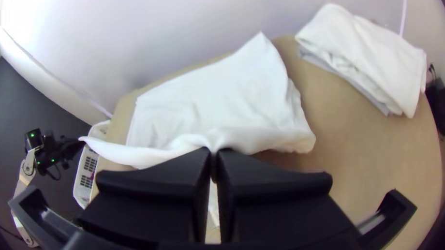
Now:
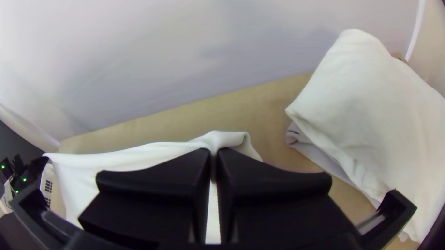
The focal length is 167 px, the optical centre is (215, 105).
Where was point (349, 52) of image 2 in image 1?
[326, 11]
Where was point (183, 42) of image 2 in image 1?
[242, 13]
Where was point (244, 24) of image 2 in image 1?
[277, 3]
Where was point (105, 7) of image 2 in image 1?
out of view
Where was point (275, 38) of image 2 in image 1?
[295, 12]
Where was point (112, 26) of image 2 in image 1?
[197, 1]
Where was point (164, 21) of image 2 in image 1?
[232, 0]
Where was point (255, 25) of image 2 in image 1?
[282, 4]
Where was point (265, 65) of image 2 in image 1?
[290, 28]
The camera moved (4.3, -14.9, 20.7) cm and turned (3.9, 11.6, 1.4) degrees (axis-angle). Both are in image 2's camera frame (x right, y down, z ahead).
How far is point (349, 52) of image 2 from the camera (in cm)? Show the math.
Same point in image 1: (326, 11)
Lens distortion: too large to triangulate
Depth ≈ 13.5 cm
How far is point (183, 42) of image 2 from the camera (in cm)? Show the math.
Same point in image 1: (242, 13)
Lens distortion: too large to triangulate
Depth ≈ 29.7 cm
